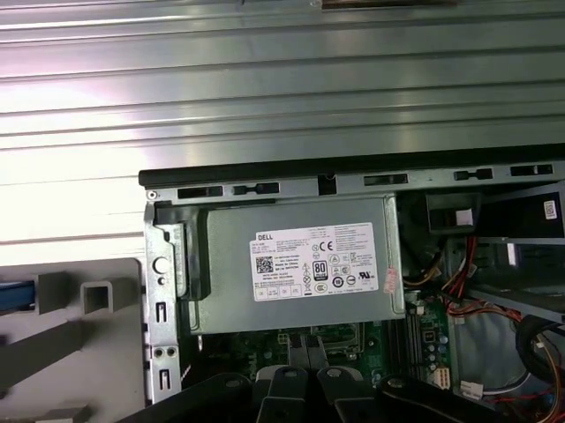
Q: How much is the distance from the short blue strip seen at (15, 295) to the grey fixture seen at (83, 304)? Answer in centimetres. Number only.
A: 5.5
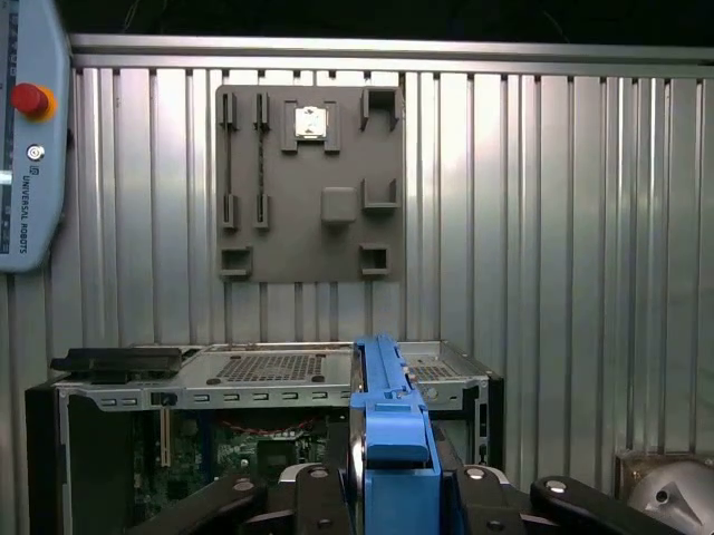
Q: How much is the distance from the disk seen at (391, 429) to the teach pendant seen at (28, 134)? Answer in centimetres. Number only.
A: 50.5
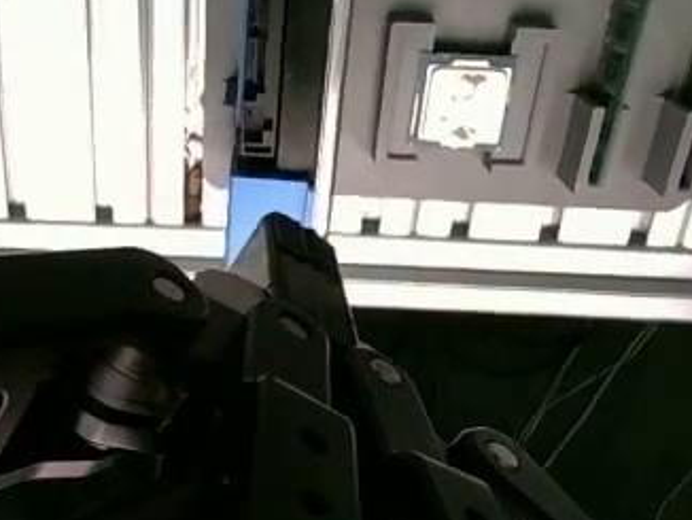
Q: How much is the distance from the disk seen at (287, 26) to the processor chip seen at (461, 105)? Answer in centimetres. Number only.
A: 16.0
